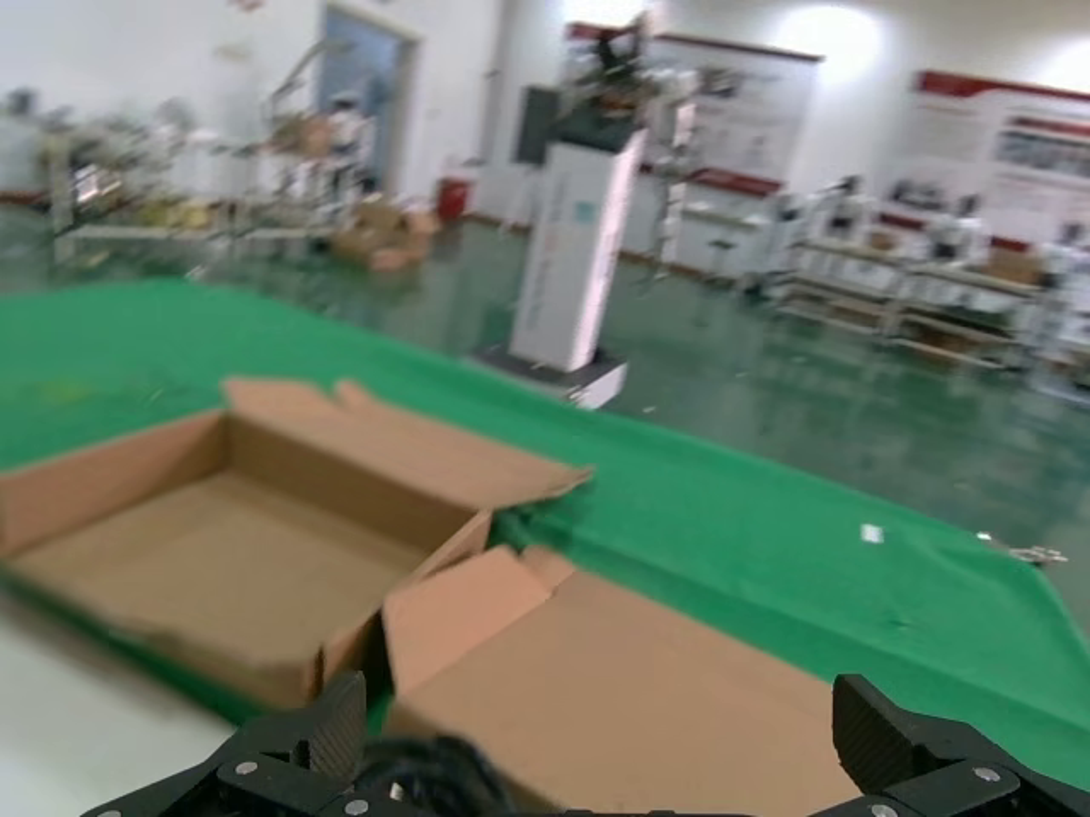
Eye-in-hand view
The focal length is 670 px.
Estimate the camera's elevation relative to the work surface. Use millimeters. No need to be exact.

around 298 millimetres

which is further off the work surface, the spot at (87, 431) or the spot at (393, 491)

the spot at (393, 491)

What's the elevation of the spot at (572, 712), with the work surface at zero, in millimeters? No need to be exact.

around 18 millimetres

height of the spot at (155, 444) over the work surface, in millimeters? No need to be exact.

around 48 millimetres

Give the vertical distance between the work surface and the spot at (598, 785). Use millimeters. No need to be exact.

around 20 millimetres

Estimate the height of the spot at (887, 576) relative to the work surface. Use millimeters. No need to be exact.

around 0 millimetres

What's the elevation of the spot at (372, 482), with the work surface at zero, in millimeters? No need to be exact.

around 40 millimetres

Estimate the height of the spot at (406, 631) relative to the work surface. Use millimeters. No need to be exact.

around 50 millimetres

